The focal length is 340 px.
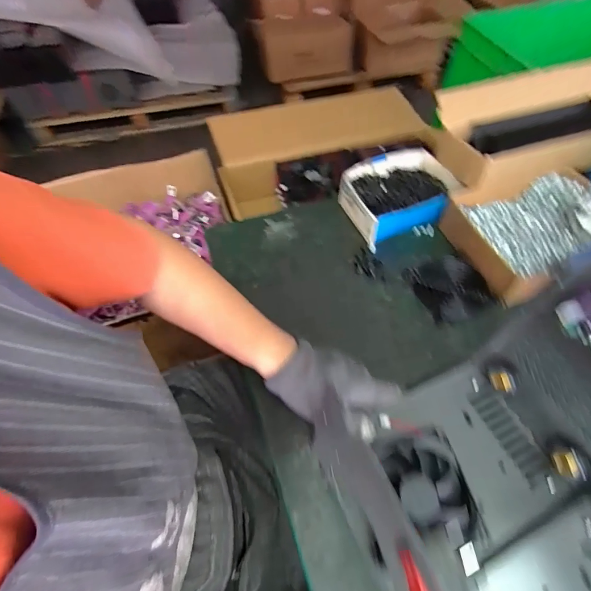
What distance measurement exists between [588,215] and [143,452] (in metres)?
0.591

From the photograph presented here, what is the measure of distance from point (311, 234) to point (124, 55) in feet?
6.233

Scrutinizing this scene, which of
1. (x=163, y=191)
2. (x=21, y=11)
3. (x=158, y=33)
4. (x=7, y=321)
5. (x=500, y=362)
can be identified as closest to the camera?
(x=7, y=321)

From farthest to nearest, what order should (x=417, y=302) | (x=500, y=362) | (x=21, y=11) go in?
(x=21, y=11), (x=417, y=302), (x=500, y=362)

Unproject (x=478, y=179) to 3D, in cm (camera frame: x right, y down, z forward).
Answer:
(25.6, -16.0, 47.3)

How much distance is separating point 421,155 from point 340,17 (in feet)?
7.005

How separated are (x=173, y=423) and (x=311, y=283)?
0.800 ft

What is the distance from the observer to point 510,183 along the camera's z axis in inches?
19.29

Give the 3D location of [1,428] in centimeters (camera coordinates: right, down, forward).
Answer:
(-14.3, 6.6, 17.4)

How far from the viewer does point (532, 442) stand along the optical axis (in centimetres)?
32.5

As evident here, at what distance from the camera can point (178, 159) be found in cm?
80.9

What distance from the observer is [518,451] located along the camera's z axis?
0.322m

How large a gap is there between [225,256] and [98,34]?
1.914m

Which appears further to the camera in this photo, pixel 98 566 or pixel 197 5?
pixel 197 5

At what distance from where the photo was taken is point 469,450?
1.075 feet

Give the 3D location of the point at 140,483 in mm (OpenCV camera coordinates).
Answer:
(-102, 126, 229)

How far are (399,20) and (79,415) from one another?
2555 mm

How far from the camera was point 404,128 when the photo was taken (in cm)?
90.7

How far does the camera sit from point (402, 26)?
209.3 centimetres

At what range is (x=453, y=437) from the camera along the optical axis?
13.23 inches

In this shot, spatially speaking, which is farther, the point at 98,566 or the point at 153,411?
the point at 153,411

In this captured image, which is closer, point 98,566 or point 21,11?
point 98,566

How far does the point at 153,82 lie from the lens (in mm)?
1898
